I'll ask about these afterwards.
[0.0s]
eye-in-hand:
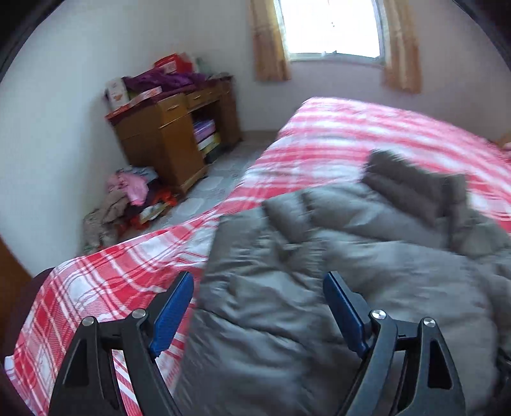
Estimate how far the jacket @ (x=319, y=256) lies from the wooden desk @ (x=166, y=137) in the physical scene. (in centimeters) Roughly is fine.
126 cm
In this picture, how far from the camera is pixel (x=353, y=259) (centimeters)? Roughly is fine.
16 cm
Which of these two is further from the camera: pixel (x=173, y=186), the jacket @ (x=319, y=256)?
Pixel (x=173, y=186)
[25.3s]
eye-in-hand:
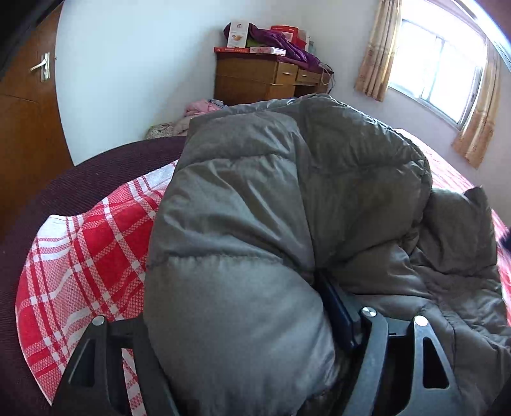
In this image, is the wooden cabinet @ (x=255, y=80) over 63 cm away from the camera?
Yes
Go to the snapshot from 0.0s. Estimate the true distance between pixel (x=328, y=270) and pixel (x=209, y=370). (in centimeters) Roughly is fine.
12 cm
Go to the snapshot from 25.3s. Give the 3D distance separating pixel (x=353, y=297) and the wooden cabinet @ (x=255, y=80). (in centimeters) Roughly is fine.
143 cm
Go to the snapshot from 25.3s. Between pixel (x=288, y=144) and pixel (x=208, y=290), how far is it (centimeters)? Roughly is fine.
9 cm
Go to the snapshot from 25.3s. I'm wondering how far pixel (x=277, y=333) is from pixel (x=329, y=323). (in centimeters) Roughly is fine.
3 cm
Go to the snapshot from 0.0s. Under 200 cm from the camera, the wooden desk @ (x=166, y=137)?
Yes
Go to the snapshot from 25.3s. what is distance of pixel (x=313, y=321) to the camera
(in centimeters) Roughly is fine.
7 cm
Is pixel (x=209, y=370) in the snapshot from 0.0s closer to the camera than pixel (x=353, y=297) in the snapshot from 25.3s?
No
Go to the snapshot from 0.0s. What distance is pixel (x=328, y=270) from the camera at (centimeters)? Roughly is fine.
16 cm
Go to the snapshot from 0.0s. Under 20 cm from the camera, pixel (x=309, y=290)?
Yes
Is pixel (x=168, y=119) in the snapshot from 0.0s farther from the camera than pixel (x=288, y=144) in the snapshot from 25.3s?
Yes
